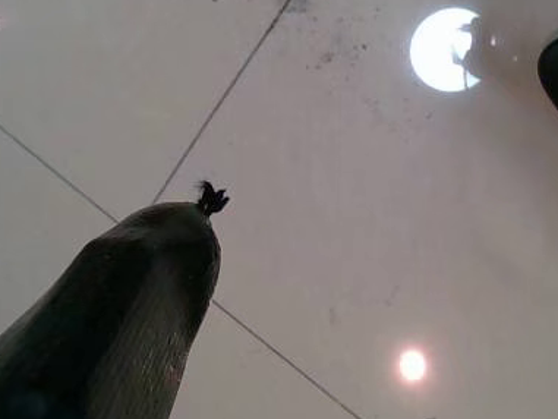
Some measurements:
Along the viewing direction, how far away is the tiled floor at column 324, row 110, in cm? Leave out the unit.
69.7
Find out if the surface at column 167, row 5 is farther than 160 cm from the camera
no
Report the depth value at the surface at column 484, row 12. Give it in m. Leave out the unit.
0.602
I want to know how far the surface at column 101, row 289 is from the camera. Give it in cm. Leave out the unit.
7.2
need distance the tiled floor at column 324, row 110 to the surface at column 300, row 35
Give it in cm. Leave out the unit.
9.0
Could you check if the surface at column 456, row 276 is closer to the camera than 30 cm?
no
